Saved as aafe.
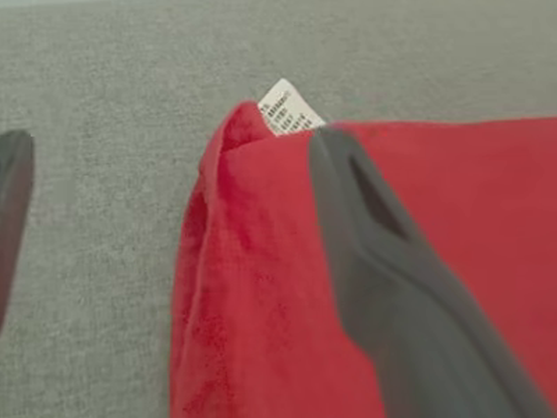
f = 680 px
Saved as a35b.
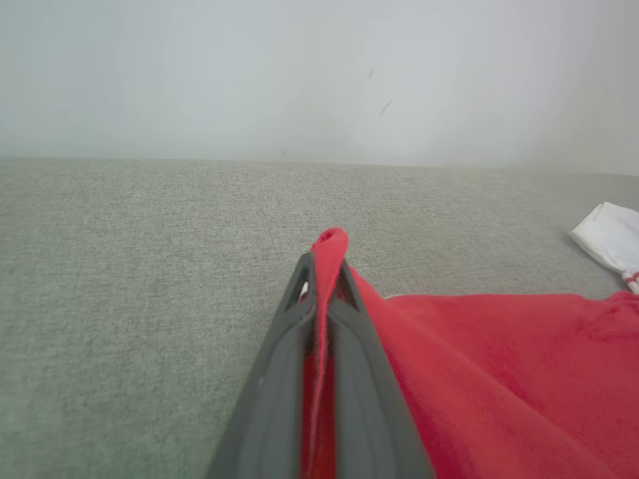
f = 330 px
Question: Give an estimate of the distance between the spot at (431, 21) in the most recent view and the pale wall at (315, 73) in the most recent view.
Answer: ~140 mm.

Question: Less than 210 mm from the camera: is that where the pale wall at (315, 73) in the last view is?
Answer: No.

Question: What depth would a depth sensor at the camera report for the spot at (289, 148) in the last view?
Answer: ~409 mm.

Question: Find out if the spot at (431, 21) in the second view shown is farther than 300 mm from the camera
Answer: Yes.

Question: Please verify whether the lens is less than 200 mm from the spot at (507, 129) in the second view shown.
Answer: No.

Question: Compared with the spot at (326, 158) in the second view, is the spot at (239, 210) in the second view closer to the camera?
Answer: Yes.

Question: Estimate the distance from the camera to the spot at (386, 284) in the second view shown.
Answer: ~170 mm.

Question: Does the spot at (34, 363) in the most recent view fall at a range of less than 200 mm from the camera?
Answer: Yes.

